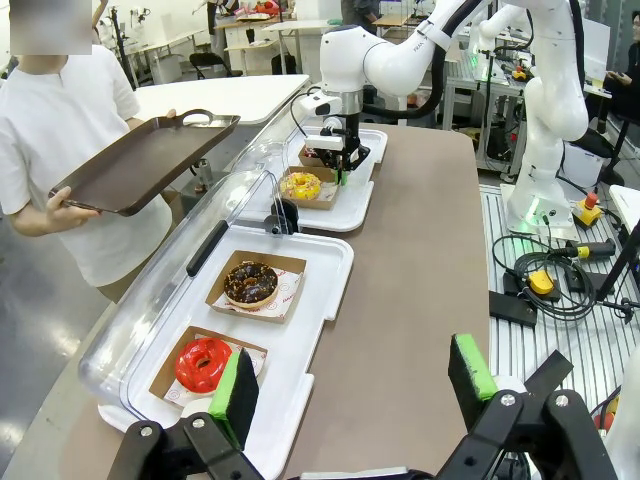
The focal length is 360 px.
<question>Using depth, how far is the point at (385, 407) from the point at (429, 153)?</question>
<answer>31.2 inches</answer>
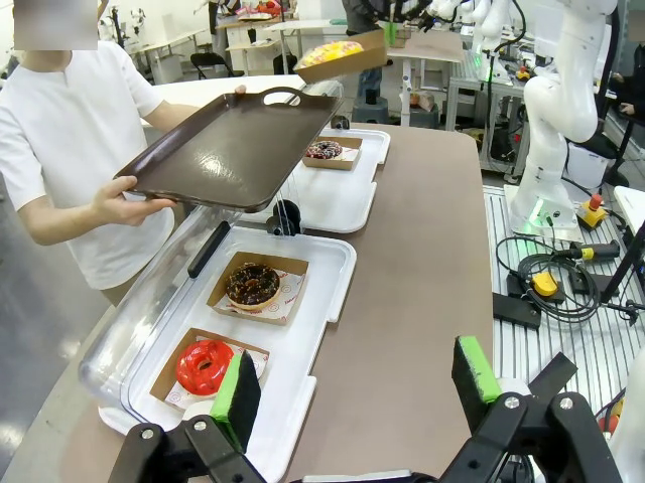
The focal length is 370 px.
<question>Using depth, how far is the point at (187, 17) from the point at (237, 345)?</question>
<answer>170.4 inches</answer>
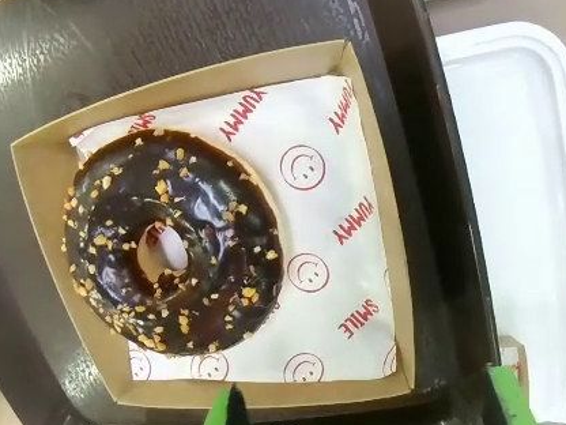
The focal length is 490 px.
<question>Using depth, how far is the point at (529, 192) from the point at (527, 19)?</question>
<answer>5.8 inches</answer>
